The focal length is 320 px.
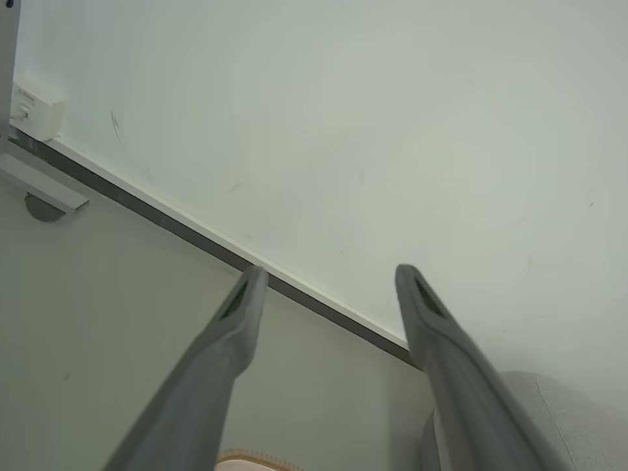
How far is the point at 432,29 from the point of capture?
1.659ft

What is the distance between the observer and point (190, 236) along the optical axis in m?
0.76

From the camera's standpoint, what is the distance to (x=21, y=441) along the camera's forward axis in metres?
0.37

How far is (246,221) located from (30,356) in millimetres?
432

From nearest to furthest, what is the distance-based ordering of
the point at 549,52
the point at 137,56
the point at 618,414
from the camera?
the point at 549,52 → the point at 137,56 → the point at 618,414

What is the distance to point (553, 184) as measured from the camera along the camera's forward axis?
59.7 cm

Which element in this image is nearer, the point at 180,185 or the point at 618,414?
the point at 180,185

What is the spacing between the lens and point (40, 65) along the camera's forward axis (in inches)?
23.84

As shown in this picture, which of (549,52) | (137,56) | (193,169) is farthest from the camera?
(193,169)

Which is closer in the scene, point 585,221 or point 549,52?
point 549,52

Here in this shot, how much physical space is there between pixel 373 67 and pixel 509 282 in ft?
1.83

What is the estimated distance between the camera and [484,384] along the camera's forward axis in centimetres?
6.2

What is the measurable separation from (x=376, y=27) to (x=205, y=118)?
341 mm

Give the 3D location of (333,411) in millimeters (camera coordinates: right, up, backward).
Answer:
(42, -371, -650)

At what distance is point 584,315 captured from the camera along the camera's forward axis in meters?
0.74

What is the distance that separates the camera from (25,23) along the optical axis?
56.9 cm

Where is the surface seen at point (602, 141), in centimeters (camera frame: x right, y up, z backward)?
(51.9, 17.0, -54.8)

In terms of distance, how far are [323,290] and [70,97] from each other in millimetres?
668

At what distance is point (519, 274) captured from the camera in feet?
2.31

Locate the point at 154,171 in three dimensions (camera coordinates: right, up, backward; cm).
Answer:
(-33.8, 13.7, -68.9)

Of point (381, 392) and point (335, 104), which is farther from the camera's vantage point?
point (381, 392)

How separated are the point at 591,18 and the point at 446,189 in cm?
33.6

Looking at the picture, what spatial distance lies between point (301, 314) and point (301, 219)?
0.26 metres
